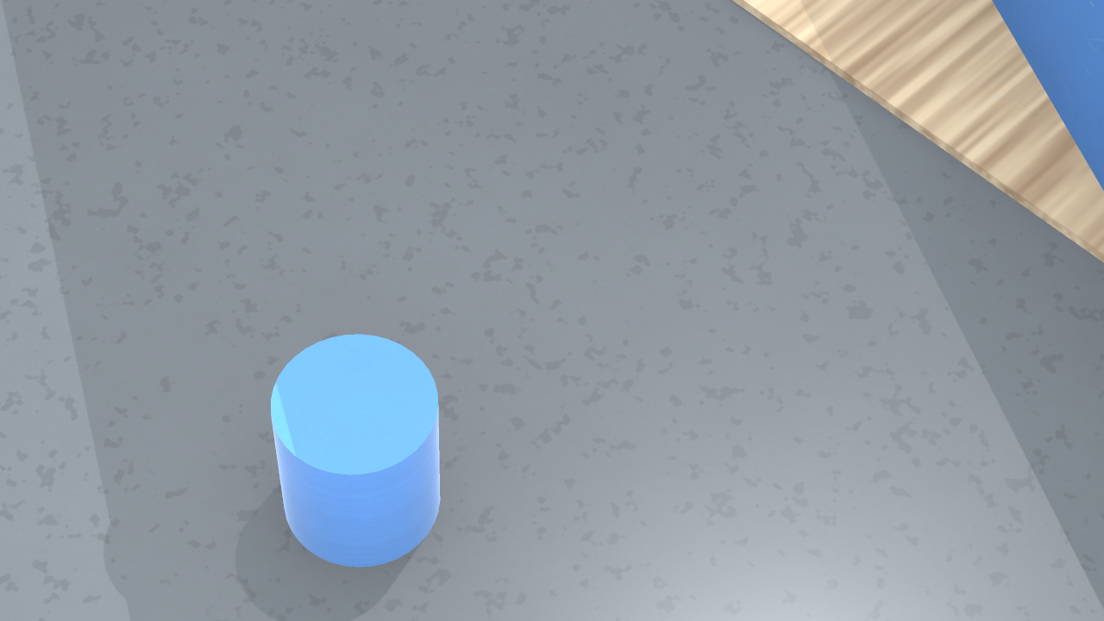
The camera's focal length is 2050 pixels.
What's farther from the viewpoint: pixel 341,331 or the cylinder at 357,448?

Pixel 341,331

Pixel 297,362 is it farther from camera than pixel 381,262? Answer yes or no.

No

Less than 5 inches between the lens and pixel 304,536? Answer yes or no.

No

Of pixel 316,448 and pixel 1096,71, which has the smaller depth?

Pixel 316,448

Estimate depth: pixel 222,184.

13.9 inches

